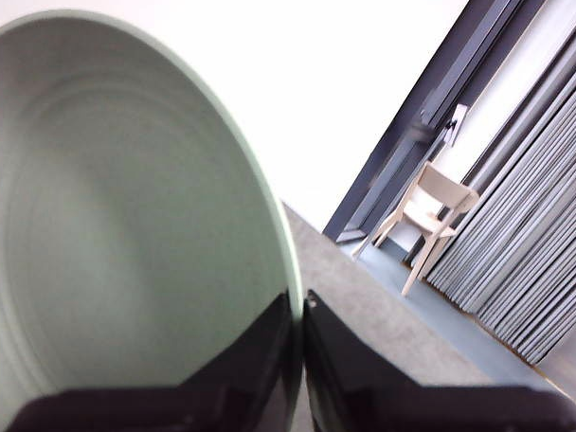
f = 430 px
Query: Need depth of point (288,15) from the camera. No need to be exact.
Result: 32 inches.
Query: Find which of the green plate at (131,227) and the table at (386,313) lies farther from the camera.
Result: The table.
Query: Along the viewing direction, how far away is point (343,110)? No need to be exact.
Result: 46 inches.
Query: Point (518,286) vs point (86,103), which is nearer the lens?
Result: Point (86,103).
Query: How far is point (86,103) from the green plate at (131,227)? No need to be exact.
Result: 2 inches.
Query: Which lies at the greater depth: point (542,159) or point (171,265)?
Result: Point (542,159).
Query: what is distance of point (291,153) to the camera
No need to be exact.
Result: 44 inches.
